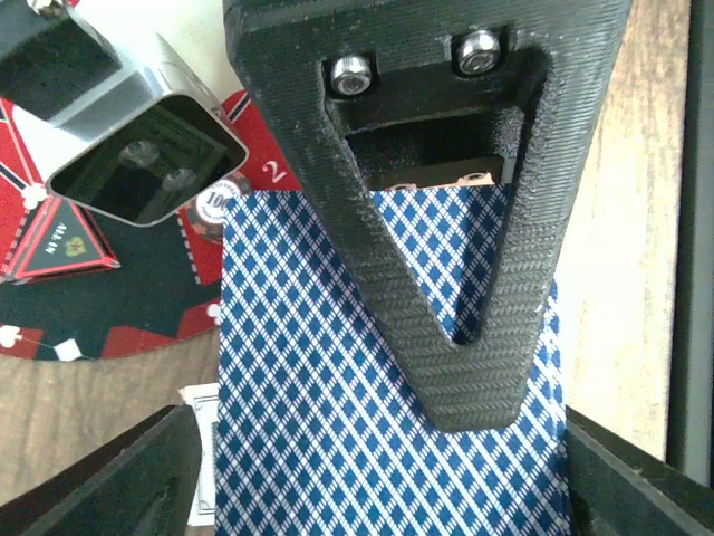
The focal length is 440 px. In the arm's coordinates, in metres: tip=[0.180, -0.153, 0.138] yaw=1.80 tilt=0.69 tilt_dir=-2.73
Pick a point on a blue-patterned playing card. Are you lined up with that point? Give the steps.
Blue-patterned playing card: pixel (330, 449)
Where the gripper would land, going straight down: (364, 431)
Error right in the image ≈ -0.005 m
Error up in the image ≈ -0.002 m
Image right, in the arm's axes = (cos(yaw), sin(yaw)) = (cos(1.80), sin(1.80)) = (-0.227, 0.974)
Image up, in the arm's axes = (-sin(yaw), cos(yaw)) = (-0.974, -0.227)
Move = error right × image right + error up × image up = -0.005 × (-0.227, 0.974) + (-0.002) × (-0.974, -0.227) = (0.003, -0.004) m
New position = tip + move = (0.180, -0.153) + (0.003, -0.004) = (0.183, -0.157) m
Distance to move = √(0.003² + (-0.004)²) = 0.005 m
Lined up (within 0.02 m)? 0.005 < 0.02, so yes
